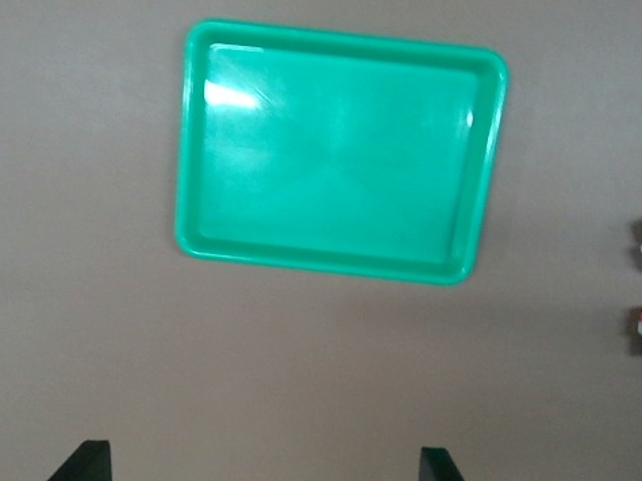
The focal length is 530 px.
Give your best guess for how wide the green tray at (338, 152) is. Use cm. 34.0 cm
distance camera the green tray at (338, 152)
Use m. 0.586 m
